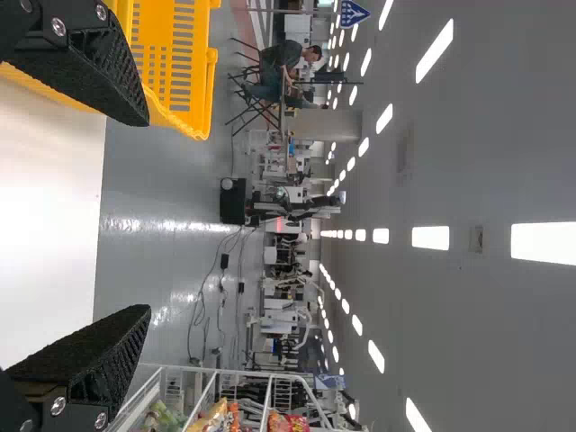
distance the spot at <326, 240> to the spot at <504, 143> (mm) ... 6385
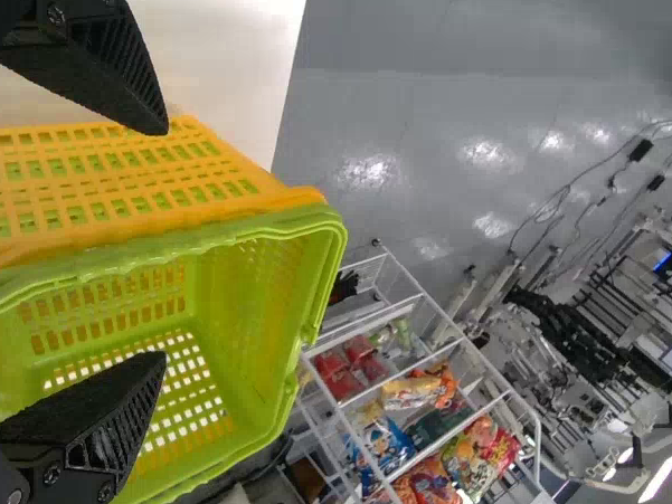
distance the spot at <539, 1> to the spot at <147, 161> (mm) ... 1910
